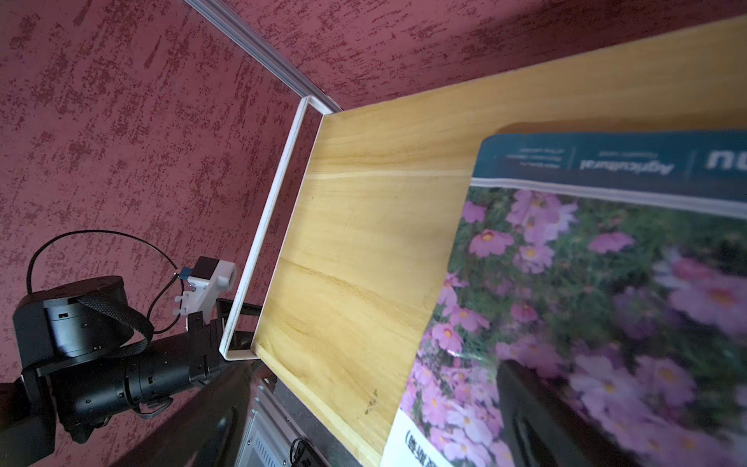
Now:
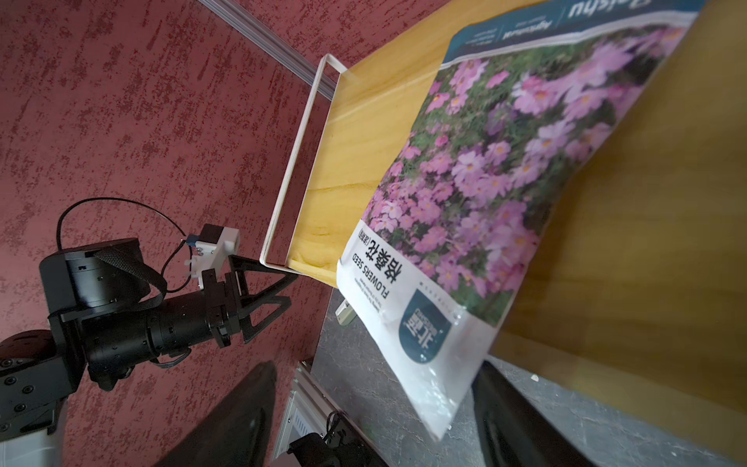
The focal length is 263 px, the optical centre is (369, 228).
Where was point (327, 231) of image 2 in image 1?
[305, 329]
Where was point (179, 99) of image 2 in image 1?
[120, 89]
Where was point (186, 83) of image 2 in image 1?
[130, 71]
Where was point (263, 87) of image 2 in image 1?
[228, 81]
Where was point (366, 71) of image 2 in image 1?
[357, 126]
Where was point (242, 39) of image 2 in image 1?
[203, 23]
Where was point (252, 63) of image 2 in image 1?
[215, 52]
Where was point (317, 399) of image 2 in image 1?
[280, 422]
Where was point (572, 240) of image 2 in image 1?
out of view
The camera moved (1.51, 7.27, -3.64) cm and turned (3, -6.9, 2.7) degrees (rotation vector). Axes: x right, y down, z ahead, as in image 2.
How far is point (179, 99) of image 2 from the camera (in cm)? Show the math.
Same point in image 1: (120, 89)
Lens distortion: small, but non-square pixels can throw off triangulation
Depth ≈ 53.9 cm
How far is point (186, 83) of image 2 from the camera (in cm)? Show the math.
Same point in image 1: (130, 71)
Lens distortion: small, but non-square pixels can throw off triangulation
Depth ≈ 54.5 cm
